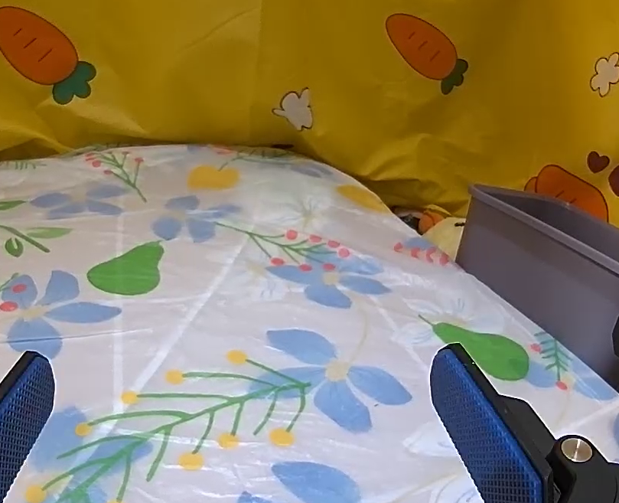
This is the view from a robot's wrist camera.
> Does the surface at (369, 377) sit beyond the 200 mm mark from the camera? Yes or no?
yes
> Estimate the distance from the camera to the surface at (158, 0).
470 mm from the camera.
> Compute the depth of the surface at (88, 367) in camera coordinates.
Depth: 257 mm.
